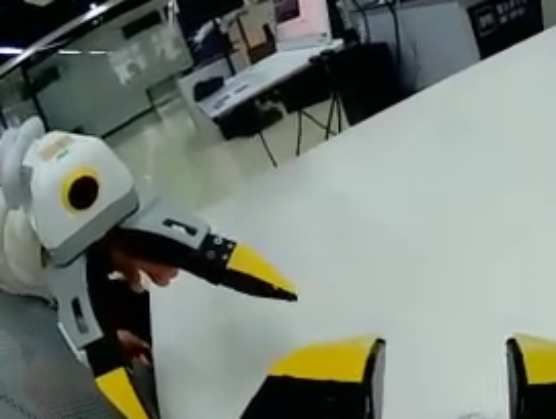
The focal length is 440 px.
depth at the point at (140, 146):
481cm.
the point at (462, 33) or the point at (403, 374) in front:
The point at (403, 374).
3D distance between the point at (448, 64) and the point at (462, 374):
227cm.
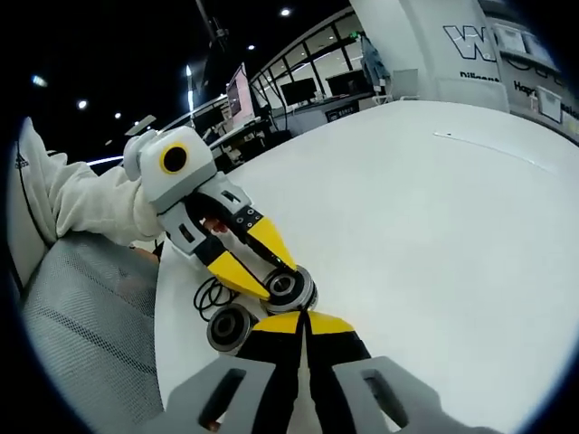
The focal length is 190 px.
depth at the point at (272, 60):
356cm.
the point at (275, 82) or the point at (173, 251) in front:
The point at (173, 251).
3D distance between the point at (439, 127) and the point at (173, 251):
63cm.
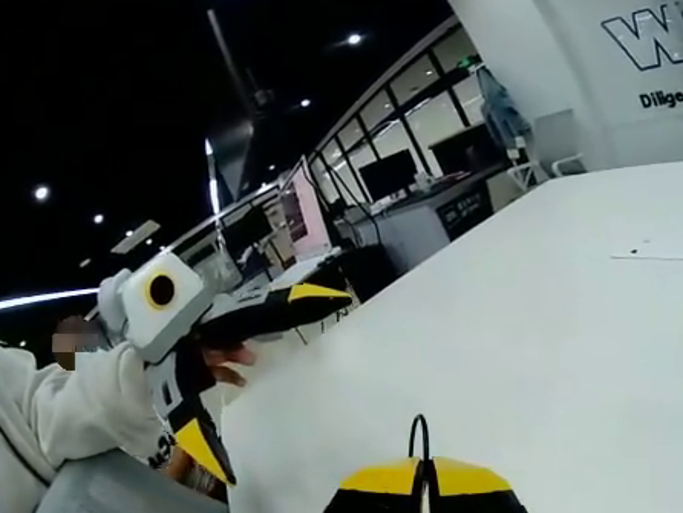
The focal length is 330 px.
depth at the point at (359, 34):
314cm.
the point at (607, 88) or the point at (650, 256) in front:
The point at (650, 256).
3D distance between the point at (164, 308) and the point at (607, 88):
255cm.
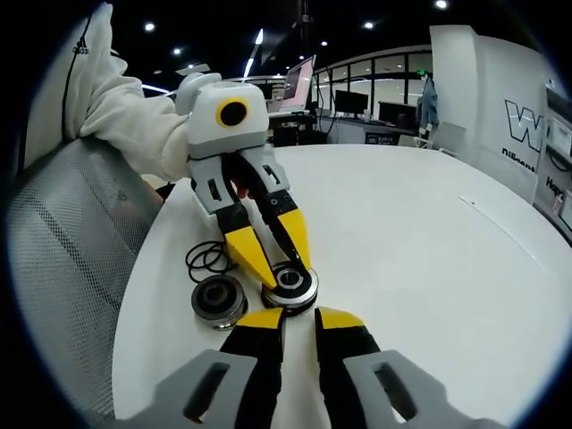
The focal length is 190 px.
depth at the point at (214, 239):
20cm.
the point at (316, 231) or the point at (194, 87) in front:
The point at (194, 87).
3D distance between the point at (388, 131) and the point at (214, 239):
228cm.
